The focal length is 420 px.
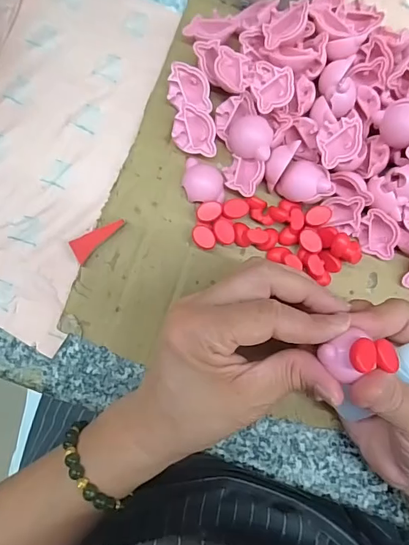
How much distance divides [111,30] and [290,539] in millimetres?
387

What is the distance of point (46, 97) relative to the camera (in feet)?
0.982

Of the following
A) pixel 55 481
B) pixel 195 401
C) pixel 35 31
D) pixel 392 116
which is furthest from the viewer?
pixel 35 31

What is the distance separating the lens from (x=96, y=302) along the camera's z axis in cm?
28.1

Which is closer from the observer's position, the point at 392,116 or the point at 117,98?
the point at 392,116

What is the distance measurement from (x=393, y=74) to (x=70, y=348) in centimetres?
28.7

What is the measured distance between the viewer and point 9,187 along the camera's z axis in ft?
0.953

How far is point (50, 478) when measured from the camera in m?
0.238

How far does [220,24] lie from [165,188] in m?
0.122

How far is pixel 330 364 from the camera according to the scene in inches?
8.19

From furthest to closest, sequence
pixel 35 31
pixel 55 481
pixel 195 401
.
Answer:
pixel 35 31, pixel 55 481, pixel 195 401

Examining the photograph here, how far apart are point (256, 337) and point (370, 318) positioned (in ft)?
0.217

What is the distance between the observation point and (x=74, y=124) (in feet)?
0.978

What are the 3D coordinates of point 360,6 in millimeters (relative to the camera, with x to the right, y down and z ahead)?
(112, -192, 306)

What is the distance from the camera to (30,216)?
0.287m

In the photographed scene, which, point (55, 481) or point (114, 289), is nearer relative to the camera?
point (55, 481)

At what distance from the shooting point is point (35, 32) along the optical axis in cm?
30.3

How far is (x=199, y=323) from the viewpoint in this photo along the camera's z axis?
8.01 inches

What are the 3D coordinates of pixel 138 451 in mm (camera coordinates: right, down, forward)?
(-36, 96, 228)

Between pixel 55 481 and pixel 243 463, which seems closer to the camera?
pixel 55 481

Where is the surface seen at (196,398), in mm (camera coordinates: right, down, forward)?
(-4, 62, 210)

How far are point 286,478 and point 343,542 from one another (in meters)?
0.105

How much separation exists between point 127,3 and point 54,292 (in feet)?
0.716
